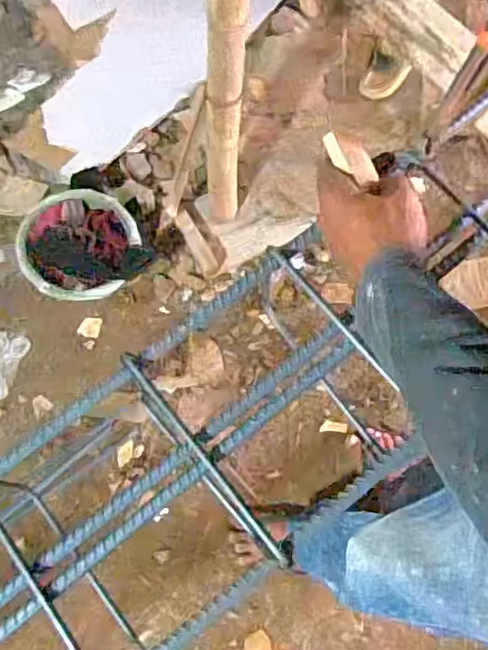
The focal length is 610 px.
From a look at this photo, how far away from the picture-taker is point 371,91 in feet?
5.044

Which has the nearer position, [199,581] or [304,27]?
[199,581]

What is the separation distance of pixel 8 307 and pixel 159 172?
479mm

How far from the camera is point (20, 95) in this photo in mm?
1592

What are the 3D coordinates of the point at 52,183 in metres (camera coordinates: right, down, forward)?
(-0.465, -0.344, 1.459)

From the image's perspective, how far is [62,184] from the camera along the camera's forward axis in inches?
57.19

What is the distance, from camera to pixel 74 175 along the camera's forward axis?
4.650 feet

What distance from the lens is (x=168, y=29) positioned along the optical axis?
1.672 metres

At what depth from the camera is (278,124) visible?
5.032 ft

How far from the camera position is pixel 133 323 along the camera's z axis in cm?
137.7

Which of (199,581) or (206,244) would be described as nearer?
(199,581)

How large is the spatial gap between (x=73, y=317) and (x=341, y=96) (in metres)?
0.879

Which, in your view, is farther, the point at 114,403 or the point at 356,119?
the point at 356,119

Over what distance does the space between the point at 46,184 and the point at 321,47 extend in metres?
0.819

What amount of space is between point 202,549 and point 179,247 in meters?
0.657

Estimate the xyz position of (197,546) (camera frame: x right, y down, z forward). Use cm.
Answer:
(-9.1, 43.4, 118.5)

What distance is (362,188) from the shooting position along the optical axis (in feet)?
1.605

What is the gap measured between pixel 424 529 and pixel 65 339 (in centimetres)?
92.1

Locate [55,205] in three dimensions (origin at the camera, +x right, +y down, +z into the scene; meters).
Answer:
(-0.394, -0.251, 1.257)

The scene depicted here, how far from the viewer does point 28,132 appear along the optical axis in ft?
4.966

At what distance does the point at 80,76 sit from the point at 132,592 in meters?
1.261

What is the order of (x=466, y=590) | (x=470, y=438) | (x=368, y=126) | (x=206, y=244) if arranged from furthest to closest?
1. (x=368, y=126)
2. (x=206, y=244)
3. (x=466, y=590)
4. (x=470, y=438)

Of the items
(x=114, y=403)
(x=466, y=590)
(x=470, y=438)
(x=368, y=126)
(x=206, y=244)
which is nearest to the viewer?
(x=470, y=438)
